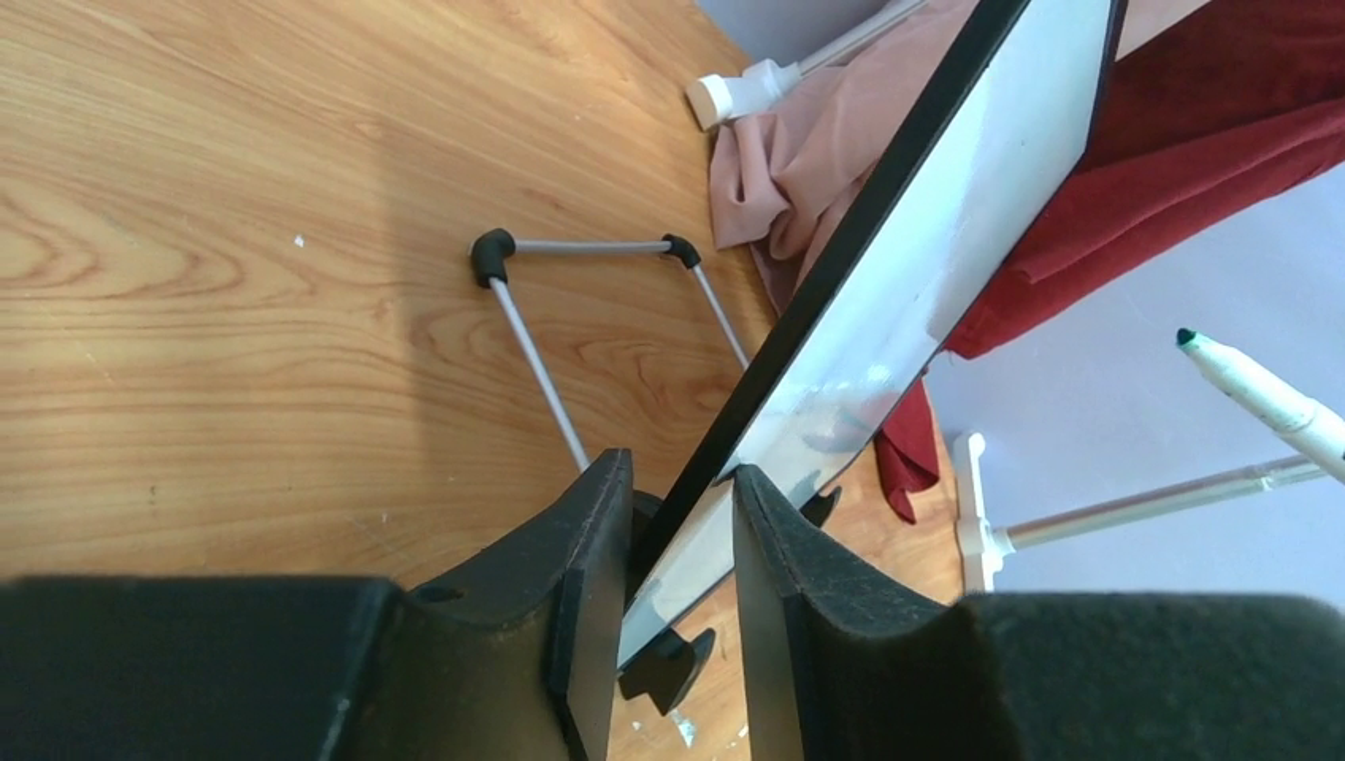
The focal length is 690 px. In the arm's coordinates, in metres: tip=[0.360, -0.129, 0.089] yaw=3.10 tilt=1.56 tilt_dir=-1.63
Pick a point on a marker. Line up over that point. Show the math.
Marker: at (1304, 424)
Spot straight below the gripper: (681, 472)
Error right in the image ≈ 0.067 m
Error up in the image ≈ 0.004 m
Image right, in the arm's axes = (cos(yaw), sin(yaw)) = (cos(3.10), sin(3.10)) = (-0.999, 0.042)
Image up, in the arm's axes = (-sin(yaw), cos(yaw)) = (-0.042, -0.999)
Move = error right · image right + error up · image up = 0.067 · (-0.999, 0.042) + 0.004 · (-0.042, -0.999) = (-0.067, -0.001) m
New position = tip + move = (0.360, -0.129) + (-0.067, -0.001) = (0.293, -0.130) m
Length of the move = √((-0.067)² + (-0.001)²) = 0.067 m
Lined up before moving (within 0.02 m)? 0.067 ≥ 0.02, so no
